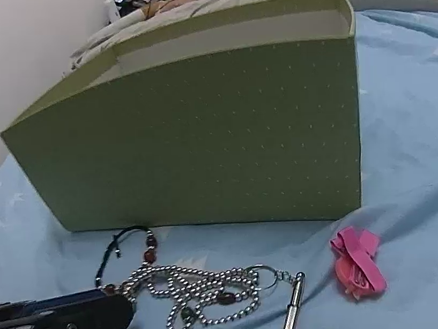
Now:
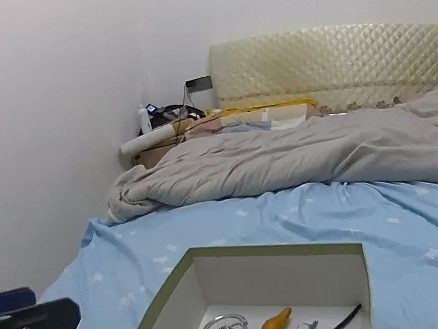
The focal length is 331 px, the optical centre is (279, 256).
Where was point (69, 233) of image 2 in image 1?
hidden
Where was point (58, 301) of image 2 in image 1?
moved
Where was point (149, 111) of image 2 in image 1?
[117, 2]
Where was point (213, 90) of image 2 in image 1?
out of view
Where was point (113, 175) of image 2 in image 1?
hidden
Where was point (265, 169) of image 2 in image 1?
[231, 6]
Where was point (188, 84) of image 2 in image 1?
out of view
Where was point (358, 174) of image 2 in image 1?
hidden
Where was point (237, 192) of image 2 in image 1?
hidden
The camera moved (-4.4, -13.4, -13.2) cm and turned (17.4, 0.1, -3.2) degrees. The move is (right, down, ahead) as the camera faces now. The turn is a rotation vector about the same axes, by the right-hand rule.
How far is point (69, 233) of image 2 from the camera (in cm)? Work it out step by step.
Match in image 1: hidden, so can't triangulate
Depth ≈ 123.7 cm
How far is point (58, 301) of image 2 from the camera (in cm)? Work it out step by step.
Match in image 1: it moved, so can't triangulate
Depth ≈ 14.5 cm
